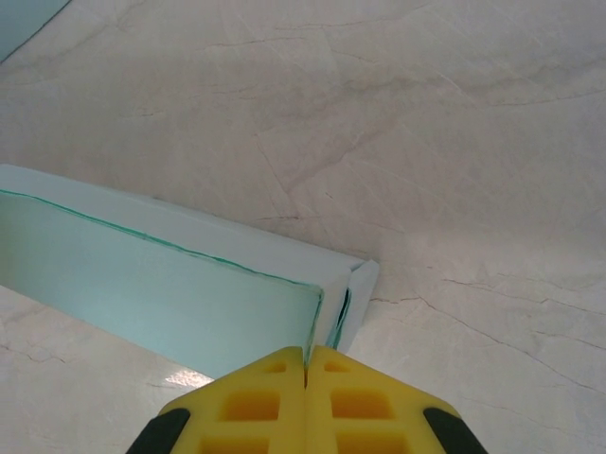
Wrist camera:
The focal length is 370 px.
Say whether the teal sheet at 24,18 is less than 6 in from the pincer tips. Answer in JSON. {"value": false}
